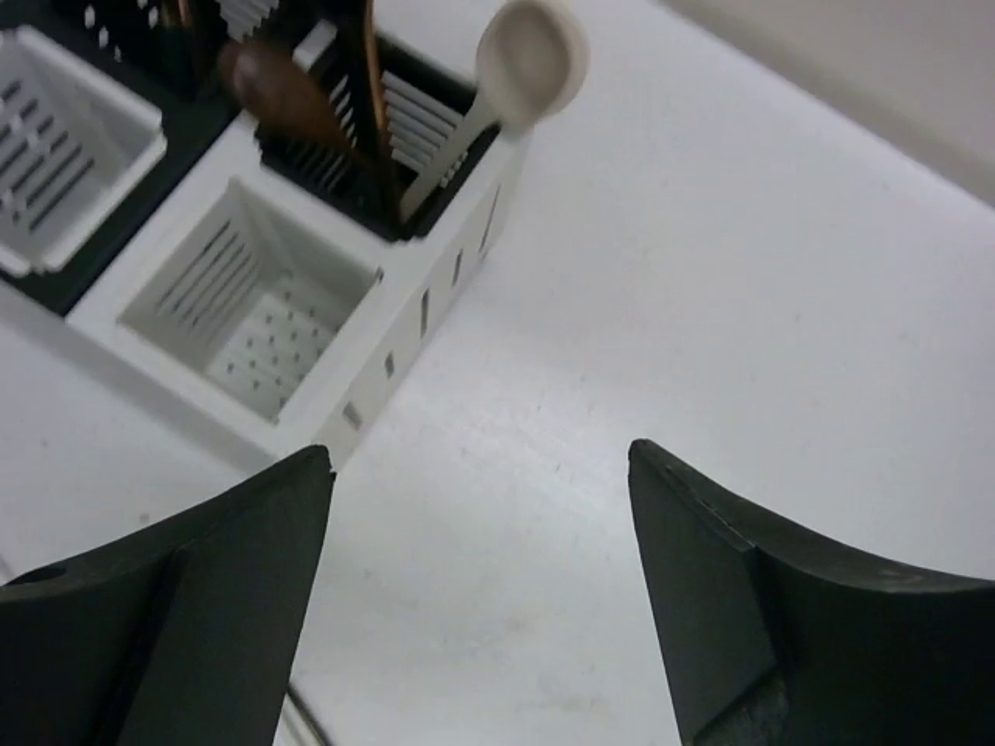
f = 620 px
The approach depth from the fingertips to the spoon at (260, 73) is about 16.9 cm.
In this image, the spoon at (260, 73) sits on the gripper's left.
